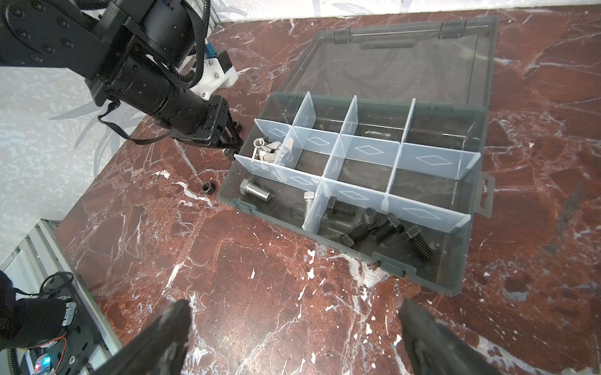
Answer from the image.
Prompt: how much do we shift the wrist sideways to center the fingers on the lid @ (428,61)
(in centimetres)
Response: right 22.6

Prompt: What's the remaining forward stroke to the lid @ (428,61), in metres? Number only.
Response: 0.330

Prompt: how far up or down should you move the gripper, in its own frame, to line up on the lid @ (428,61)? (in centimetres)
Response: up 10.6

